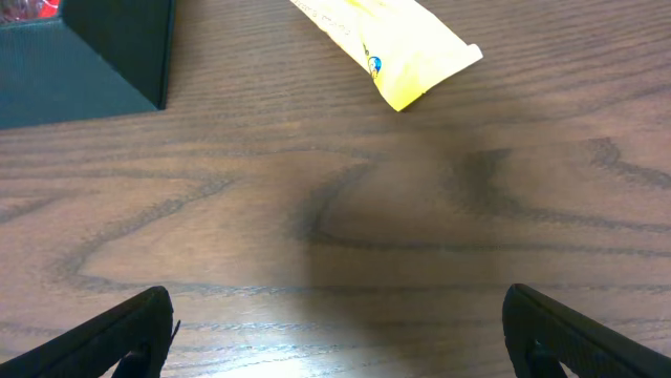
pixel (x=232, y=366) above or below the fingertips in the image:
below
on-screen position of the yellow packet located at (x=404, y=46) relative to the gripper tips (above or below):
above
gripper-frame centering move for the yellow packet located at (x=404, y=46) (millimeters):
right: 39; up: 64
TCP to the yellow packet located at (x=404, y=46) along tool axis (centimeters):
13
